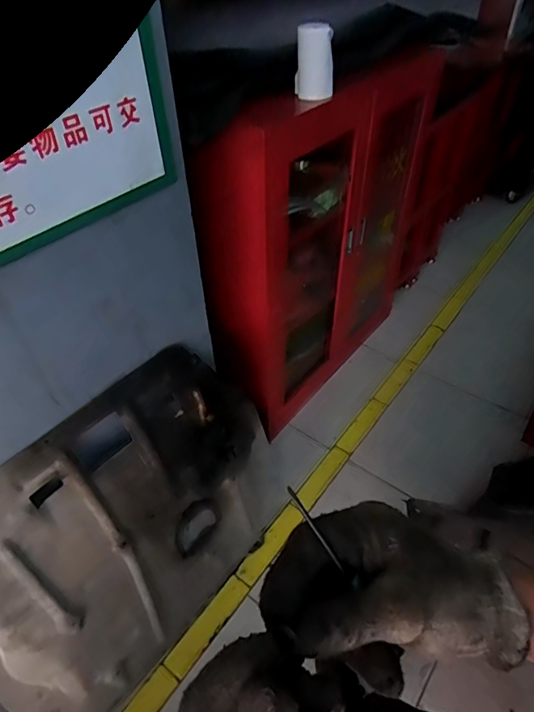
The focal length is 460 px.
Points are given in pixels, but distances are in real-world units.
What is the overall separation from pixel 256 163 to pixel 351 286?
79.4 cm

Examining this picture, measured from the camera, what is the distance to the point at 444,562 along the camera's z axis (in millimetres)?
258

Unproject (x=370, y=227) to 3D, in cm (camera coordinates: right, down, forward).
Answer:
(39.7, -48.9, 174.8)

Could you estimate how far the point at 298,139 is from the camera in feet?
4.69

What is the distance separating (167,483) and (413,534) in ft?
2.93

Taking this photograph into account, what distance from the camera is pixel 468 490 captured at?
1955mm

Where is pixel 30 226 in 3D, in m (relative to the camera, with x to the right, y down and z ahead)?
(-0.337, -0.185, 0.653)

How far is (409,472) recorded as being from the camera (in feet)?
6.58

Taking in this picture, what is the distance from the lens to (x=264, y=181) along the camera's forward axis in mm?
1055

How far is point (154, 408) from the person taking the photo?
1.02 metres

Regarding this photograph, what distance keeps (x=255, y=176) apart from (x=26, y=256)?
567mm

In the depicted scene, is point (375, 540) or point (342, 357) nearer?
point (375, 540)

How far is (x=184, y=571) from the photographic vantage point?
1232 millimetres

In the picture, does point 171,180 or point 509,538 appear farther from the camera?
point 509,538

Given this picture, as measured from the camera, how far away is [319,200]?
4.497ft

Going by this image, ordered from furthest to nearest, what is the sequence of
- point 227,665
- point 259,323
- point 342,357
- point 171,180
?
point 342,357 → point 259,323 → point 171,180 → point 227,665

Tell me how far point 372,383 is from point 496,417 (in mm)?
505

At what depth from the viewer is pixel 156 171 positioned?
2.575ft

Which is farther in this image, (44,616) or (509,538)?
(509,538)

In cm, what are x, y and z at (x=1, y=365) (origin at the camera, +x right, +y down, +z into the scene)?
(-41.6, 1.5, 71.8)

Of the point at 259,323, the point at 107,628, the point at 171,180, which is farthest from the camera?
the point at 259,323

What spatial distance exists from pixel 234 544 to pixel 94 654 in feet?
1.46

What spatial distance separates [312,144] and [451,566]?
1388 mm
